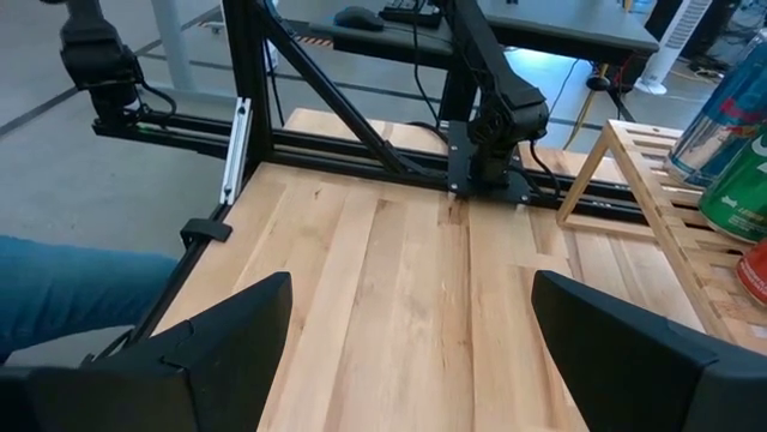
Question for the scene: gripper goes 7 cm ahead in its facing direction — is the orange-red can located at (752,264) still beyond it? Write 1 for yes and 0 for no.
1
Could you tell me how far to the left or right the orange-red can located at (752,264) is from the fingers?
Roughly 26.3 cm to the right.
Relative to where the hand is now, is the blue Red Bull can located at (725,126) left or right?
From what I can see, right.
Ignoring left-right and up-down, how far ahead of the fingers along the gripper's axis is the blue Red Bull can located at (725,126)?
Looks like 25.5 cm.
In the gripper's frame of reference, is the blue Red Bull can located at (725,126) up or down from the jaws' axis, and how much?
A correction of 1.2 cm up.
